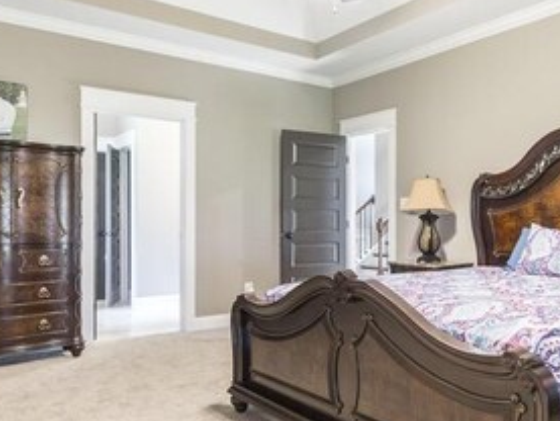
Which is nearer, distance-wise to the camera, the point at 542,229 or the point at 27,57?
the point at 542,229

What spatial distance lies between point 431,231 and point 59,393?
3033mm

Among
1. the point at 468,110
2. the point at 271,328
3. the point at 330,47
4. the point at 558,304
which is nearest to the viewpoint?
the point at 558,304

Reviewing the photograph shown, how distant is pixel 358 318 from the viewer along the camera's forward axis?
2.35 meters

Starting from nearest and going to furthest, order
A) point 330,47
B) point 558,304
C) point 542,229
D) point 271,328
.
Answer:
point 558,304 < point 271,328 < point 542,229 < point 330,47

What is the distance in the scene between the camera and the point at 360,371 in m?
2.34

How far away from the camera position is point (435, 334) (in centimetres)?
188

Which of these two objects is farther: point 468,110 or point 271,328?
point 468,110

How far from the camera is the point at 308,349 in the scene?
2.73 meters

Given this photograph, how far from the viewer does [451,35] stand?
5021mm

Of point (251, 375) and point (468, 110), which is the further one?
point (468, 110)

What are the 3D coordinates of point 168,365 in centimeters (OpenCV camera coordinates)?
(-77, 116, 456)

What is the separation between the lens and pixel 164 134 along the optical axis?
884 cm

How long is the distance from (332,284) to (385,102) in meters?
3.86

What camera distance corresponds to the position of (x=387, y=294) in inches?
85.5

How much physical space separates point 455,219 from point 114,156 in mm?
5484

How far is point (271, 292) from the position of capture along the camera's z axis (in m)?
3.15

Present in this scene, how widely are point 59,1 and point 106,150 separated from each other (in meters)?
3.76

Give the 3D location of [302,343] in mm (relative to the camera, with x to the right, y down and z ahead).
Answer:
(127, 640, 2779)

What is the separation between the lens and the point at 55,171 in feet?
16.8

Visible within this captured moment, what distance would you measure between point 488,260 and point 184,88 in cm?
346

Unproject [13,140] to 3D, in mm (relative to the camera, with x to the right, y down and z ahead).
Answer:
(-1983, -539, 5116)

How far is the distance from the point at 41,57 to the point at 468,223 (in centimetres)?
394
